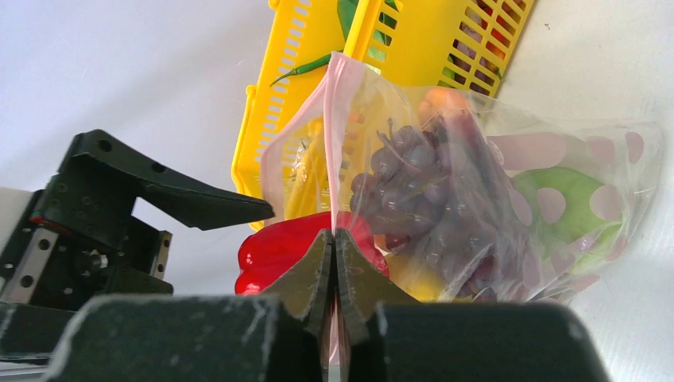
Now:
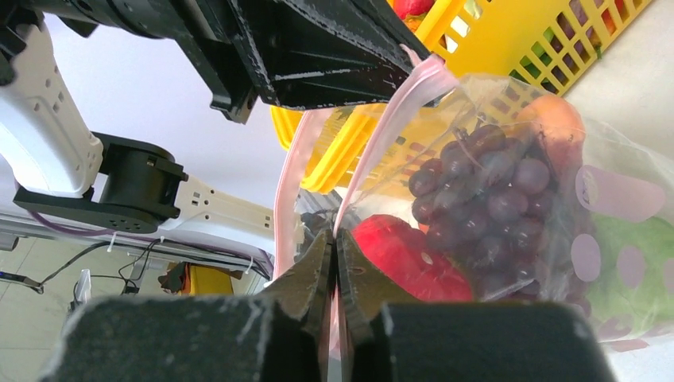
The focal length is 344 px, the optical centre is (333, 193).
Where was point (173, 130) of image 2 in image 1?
hidden
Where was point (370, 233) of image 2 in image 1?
hidden
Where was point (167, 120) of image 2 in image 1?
hidden
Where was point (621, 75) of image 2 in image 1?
[524, 87]
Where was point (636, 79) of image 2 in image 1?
[536, 87]
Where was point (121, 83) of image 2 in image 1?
hidden
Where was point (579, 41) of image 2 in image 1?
[478, 70]
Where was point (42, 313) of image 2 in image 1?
out of view
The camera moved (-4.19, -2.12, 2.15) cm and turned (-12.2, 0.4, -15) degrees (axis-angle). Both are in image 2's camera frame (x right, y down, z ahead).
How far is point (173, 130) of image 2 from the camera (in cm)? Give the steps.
In image 1: hidden, so can't triangulate
Depth by eye ≈ 71.8 cm
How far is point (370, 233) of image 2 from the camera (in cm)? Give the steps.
In image 1: hidden, so can't triangulate
Depth by eye ≈ 16.9 cm
